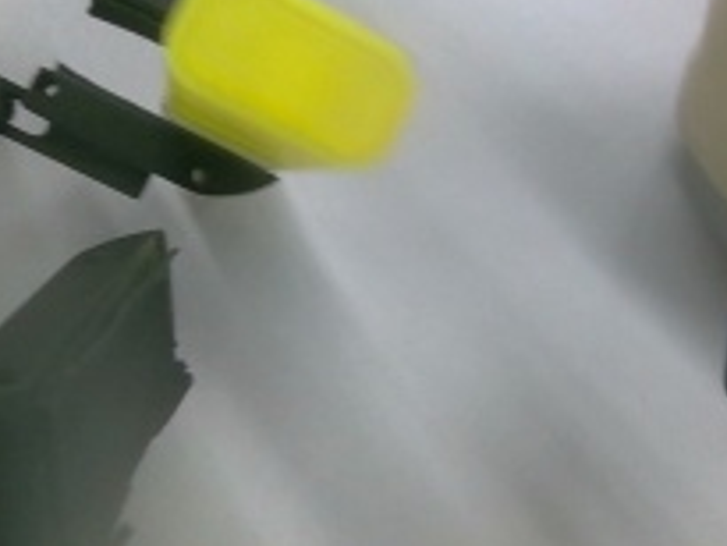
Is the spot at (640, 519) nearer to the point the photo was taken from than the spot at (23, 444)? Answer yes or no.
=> no
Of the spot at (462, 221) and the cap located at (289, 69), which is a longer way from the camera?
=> the spot at (462, 221)
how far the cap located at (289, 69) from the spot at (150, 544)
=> 10.4 cm
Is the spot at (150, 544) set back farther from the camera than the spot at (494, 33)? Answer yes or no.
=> no
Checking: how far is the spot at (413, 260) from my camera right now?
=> 17.6 cm
